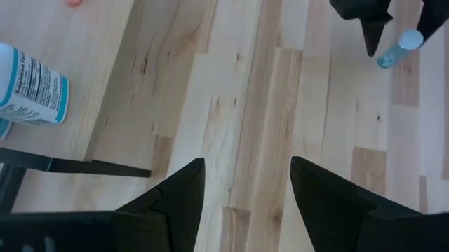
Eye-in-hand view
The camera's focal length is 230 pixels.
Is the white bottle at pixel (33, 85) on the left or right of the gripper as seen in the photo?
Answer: The answer is left.
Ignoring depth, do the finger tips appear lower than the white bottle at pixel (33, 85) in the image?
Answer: Yes.
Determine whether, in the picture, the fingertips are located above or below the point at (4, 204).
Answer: The fingertips appear above the point at (4, 204) in the picture.
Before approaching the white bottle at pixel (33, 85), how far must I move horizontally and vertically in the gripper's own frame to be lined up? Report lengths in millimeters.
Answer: Move 161 mm to the left and 27 mm up.
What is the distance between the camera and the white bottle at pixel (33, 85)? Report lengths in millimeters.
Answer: I'd estimate 175 mm.
